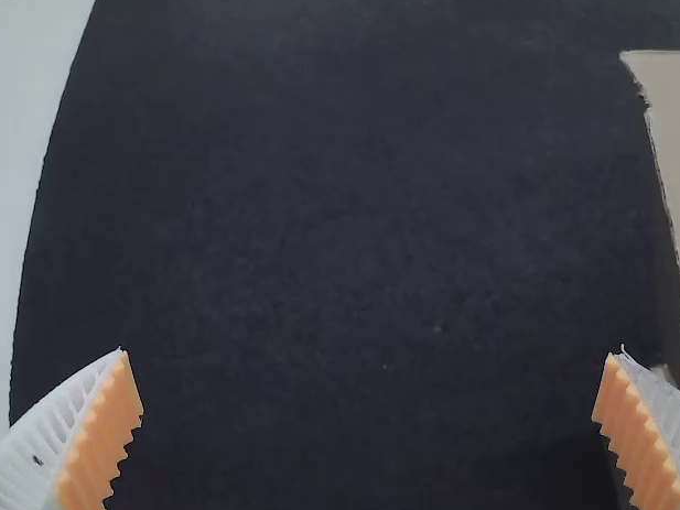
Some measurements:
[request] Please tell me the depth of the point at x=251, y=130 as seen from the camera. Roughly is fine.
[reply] About 45 centimetres from the camera.
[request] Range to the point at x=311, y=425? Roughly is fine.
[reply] Maybe 31 centimetres.
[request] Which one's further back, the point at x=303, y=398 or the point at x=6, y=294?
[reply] The point at x=6, y=294, by depth.
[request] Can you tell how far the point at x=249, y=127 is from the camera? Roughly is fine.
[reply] I'd say 45 centimetres.
